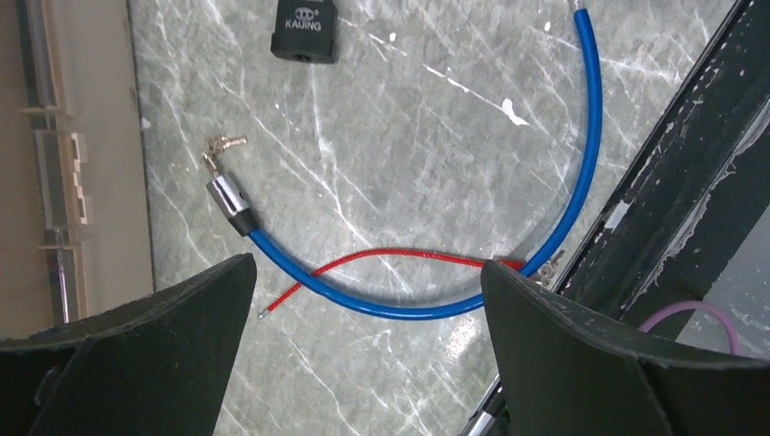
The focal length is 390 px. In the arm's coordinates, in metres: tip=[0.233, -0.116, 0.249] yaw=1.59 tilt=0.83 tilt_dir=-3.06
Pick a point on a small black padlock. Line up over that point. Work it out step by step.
Small black padlock: pixel (306, 17)
Spot straight below the gripper: (395, 225)
Offset right in the image ≈ -0.079 m
Offset up in the image ≈ 0.185 m
Image right, in the arm's axes = (cos(yaw), sin(yaw)) = (cos(1.59), sin(1.59)) = (-0.019, 1.000)
Image up, in the arm's axes = (-sin(yaw), cos(yaw)) = (-1.000, -0.019)
Move = offset right * image right + offset up * image up = -0.079 * (-0.019, 1.000) + 0.185 * (-1.000, -0.019) = (-0.183, -0.083) m
Target = tip + move = (0.233, -0.116) + (-0.183, -0.083) = (0.050, -0.199) m
Length of the move = sqrt((-0.183)^2 + (-0.083)^2) = 0.201 m
Lined up to begin with (within 0.02 m)? 0.201 >= 0.02, so no
